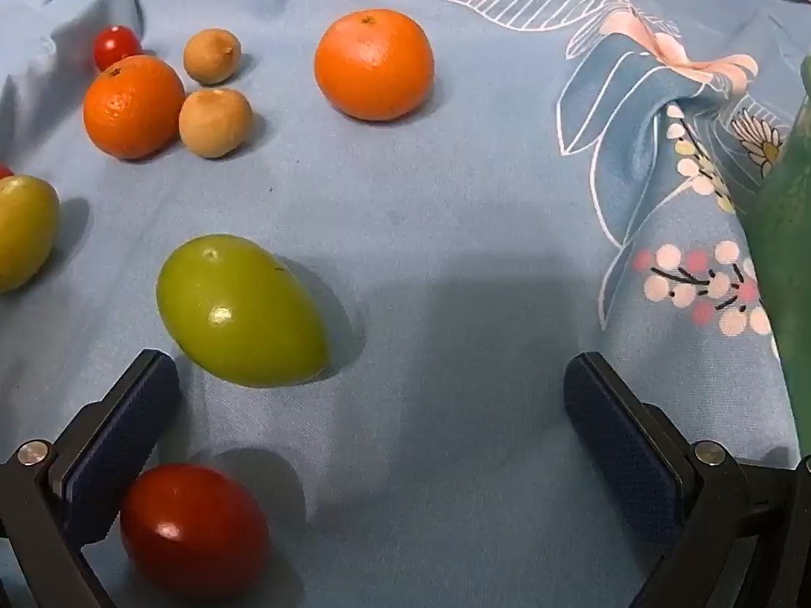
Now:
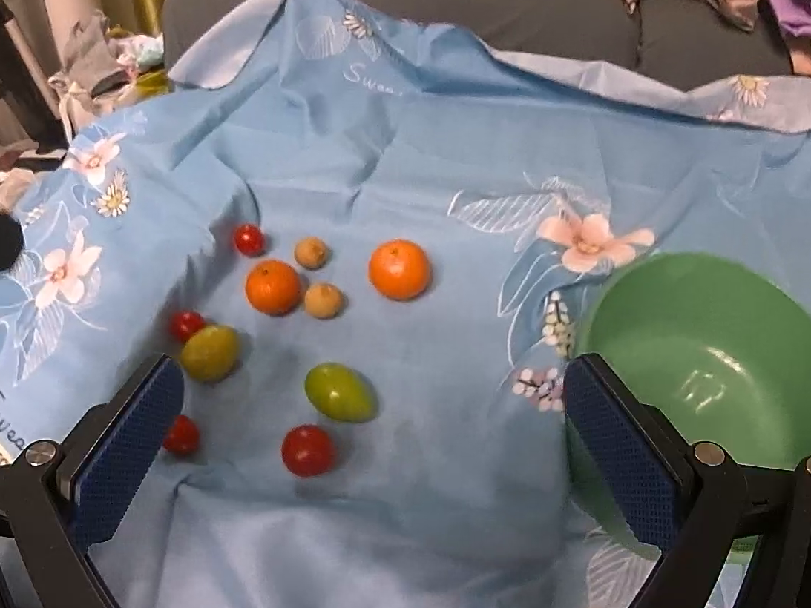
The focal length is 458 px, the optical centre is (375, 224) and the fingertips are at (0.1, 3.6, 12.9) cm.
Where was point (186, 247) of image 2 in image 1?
[12, 69]
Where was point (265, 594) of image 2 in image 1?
out of view
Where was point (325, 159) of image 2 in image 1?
out of view
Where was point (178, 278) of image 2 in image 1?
out of view
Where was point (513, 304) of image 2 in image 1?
[585, 135]
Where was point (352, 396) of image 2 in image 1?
[263, 318]
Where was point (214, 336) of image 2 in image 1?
[4, 201]
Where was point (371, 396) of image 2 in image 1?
[312, 318]
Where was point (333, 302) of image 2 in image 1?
[226, 115]
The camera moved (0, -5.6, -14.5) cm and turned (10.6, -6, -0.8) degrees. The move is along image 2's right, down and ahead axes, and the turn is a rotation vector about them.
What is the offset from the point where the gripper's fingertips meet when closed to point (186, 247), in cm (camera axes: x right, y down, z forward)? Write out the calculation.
Same point in image 1: (12, 69)
Lens distortion: too large to triangulate
Depth ~ 32.0 cm
Right of the camera ~ -14.0 cm
Down from the camera ~ 1.7 cm
Offset = (right, down, depth) - fingertips = (-14.0, 1.7, 32.0) - (0.1, 3.6, 12.9) = (-14.1, -1.9, 19.1) cm
Between the fingers? no
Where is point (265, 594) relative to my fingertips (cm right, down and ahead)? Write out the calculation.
Same point in image 1: out of view, so can't triangulate
Depth ~ 14.6 cm
Right of the camera ~ -4.8 cm
Down from the camera ~ 16.0 cm
Offset = (right, down, depth) - fingertips = (-4.8, 16.0, 14.6) - (0.1, 3.6, 12.9) = (-4.9, 12.4, 1.7) cm
Between the fingers? no
